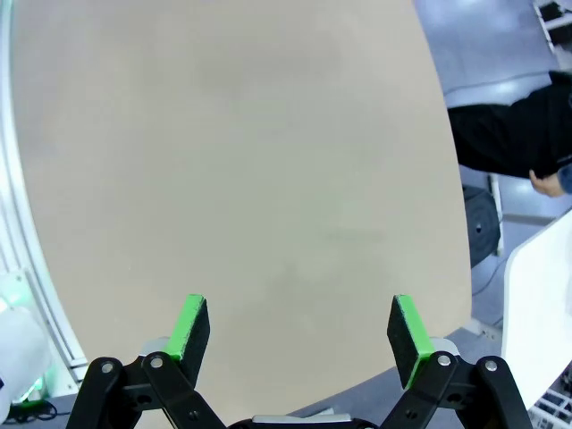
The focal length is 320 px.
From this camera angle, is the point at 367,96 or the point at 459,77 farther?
the point at 459,77

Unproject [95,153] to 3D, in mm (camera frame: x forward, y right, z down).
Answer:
(319, -219, -79)

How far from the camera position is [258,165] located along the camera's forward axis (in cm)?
37.8

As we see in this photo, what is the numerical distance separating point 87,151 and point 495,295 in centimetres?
225.4

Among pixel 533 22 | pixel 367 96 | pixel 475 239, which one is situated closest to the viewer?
pixel 367 96

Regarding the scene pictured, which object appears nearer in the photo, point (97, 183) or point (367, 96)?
point (97, 183)

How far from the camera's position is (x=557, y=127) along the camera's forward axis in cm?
59.6

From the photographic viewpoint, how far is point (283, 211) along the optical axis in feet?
1.287

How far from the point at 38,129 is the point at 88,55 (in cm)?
10.6

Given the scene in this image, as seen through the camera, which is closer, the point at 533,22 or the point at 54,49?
the point at 54,49

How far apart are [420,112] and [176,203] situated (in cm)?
36.8

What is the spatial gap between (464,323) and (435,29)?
5.566 feet

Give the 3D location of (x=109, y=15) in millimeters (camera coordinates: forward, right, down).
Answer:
(301, -221, -257)

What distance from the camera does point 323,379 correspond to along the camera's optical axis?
0.432 meters

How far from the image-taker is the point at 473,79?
1.592 metres

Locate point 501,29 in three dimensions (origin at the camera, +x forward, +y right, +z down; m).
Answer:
(1.661, 1.539, -1.389)

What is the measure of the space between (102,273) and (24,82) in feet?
0.863

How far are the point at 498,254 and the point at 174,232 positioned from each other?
202.3cm

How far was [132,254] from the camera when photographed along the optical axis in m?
0.343

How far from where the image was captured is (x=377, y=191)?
429 millimetres

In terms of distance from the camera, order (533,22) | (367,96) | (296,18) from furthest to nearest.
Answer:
(533,22) > (367,96) > (296,18)

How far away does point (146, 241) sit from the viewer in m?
0.347

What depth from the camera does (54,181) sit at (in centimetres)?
30.7
